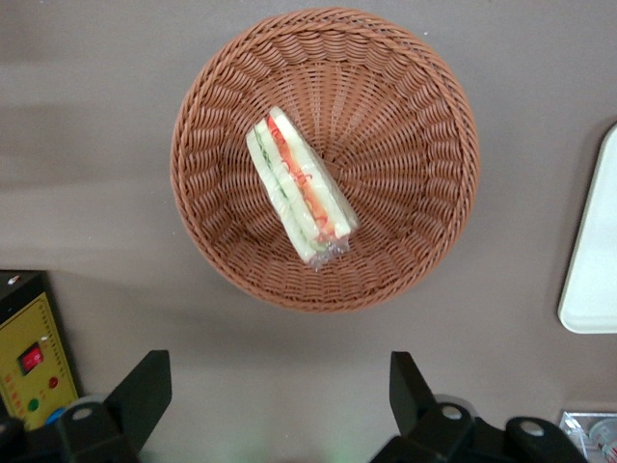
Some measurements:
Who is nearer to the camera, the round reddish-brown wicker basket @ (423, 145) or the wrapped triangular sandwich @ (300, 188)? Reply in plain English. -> That's the wrapped triangular sandwich.
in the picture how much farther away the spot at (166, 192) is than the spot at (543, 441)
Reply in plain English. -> The spot at (166, 192) sits 33.3 cm further back.
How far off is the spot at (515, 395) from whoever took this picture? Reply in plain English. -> The spot at (515, 395) sits about 52.4 cm away.
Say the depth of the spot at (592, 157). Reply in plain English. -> It's 39.5 cm away.
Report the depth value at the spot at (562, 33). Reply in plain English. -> I'd estimate 35.1 cm.
